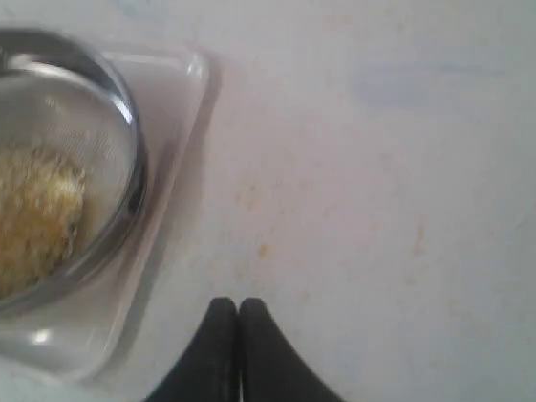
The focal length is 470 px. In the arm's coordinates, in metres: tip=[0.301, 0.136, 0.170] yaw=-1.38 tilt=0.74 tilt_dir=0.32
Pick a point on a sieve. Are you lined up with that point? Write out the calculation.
Sieve: pixel (6, 88)
Going straight down, the gripper lands at: (257, 373)
Gap right in the image ≈ -0.180 m
Gap up in the image ≈ 0.196 m
Image right, in the arm's axes = (cos(yaw), sin(yaw)) = (cos(-1.38), sin(-1.38)) = (0.190, -0.982)
Image up, in the arm's axes = (-sin(yaw), cos(yaw)) = (0.982, 0.190)
Move = gap right × image right + gap up × image up = -0.180 × (0.190, -0.982) + 0.196 × (0.982, 0.190) = (0.158, 0.214) m
New position = tip + move = (0.301, 0.136) + (0.158, 0.214) = (0.459, 0.350) m
Distance to move = √(0.158² + 0.214²) = 0.266 m
Lined up (within 0.02 m)? 0.266 ≥ 0.02, so no
